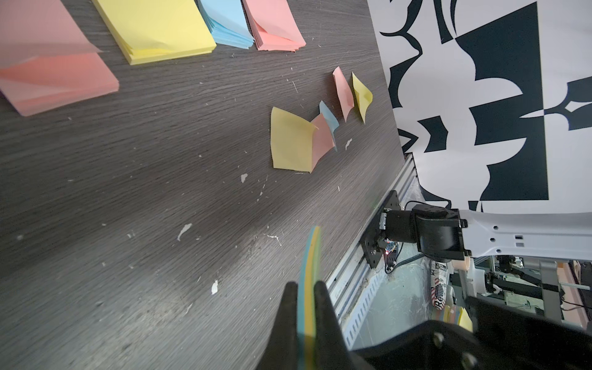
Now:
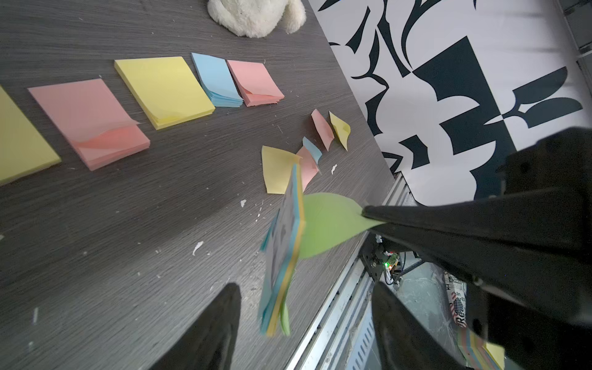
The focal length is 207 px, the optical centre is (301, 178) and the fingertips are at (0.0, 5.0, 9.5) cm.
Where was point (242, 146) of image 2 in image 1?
[248, 104]
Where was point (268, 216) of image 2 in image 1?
[271, 195]
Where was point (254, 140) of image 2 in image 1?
[263, 97]
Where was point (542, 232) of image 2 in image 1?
out of view
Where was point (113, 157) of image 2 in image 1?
[59, 99]
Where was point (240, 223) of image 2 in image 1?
[238, 202]
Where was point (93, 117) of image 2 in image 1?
[20, 30]
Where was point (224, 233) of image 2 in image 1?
[218, 214]
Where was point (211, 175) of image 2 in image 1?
[206, 138]
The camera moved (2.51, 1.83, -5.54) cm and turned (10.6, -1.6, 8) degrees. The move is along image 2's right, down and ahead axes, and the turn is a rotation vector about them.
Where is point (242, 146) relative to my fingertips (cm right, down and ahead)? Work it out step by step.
Match in image 1: (248, 104)
Lens distortion: small
Corrected for the turn = (248, 104) rotated by (-10.6, 1.6, -8) degrees = (250, 152)
Parallax in x = 250 − 242 = 8 px, too small to triangulate
Estimated depth ≈ 30.8 cm
Right of the camera ≈ -8.7 cm
Down from the camera ≈ -4.4 cm
From the fingertips = (right, down, depth) − fingertips = (-8.7, -4.4, 30.8) − (0.0, 5.0, 9.5) = (-8.7, -9.4, 21.3) cm
Would the fingertips close on that exact spot? no
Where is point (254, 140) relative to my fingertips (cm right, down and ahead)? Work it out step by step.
Match in image 1: (263, 97)
Lens distortion: small
Corrected for the turn = (263, 97) rotated by (-10.6, 1.6, -8) degrees = (263, 144)
Parallax in x = 263 − 254 = 9 px, too small to triangulate
Estimated depth ≈ 32.8 cm
Right of the camera ≈ -7.4 cm
Down from the camera ≈ -5.7 cm
From the fingertips = (right, down, depth) − fingertips = (-7.4, -5.7, 32.8) − (0.0, 5.0, 9.5) = (-7.4, -10.7, 23.3) cm
Would the fingertips close on that exact spot? no
